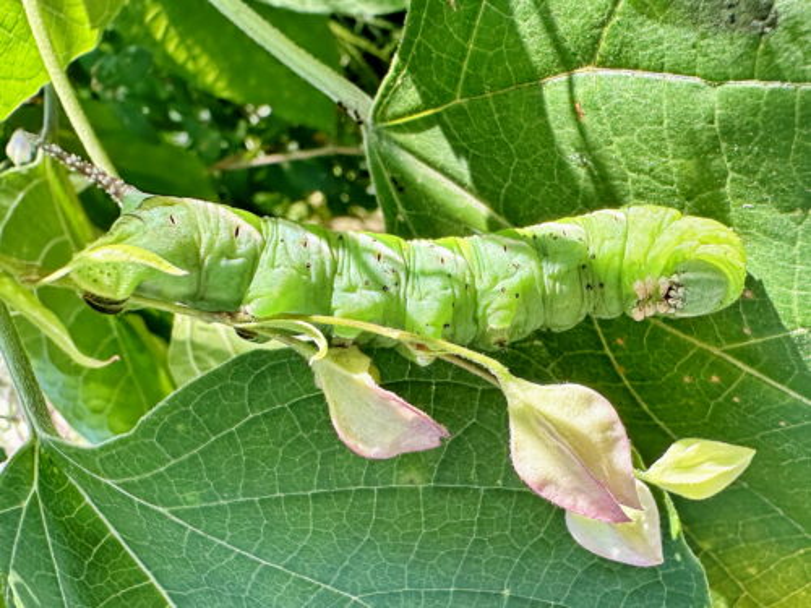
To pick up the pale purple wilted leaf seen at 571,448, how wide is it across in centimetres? 1.5cm
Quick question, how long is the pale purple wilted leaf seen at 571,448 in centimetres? 2.4cm
